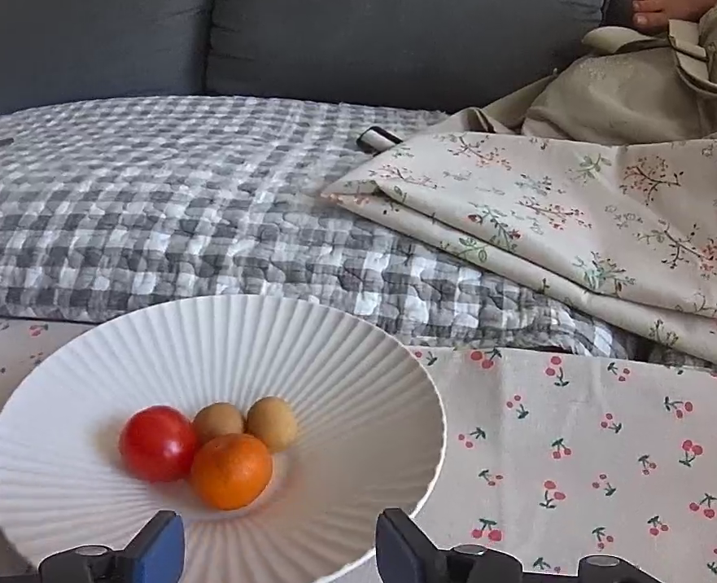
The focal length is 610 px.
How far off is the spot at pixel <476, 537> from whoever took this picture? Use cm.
It's roughly 25.6 centimeters from the lens.
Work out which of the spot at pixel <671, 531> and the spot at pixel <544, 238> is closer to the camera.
The closer one is the spot at pixel <671, 531>.
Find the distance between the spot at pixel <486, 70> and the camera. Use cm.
About 75.1 centimeters from the camera.
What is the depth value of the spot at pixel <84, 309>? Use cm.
Depth: 39.6 centimeters.
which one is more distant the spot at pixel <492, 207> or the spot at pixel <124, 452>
That's the spot at pixel <492, 207>.
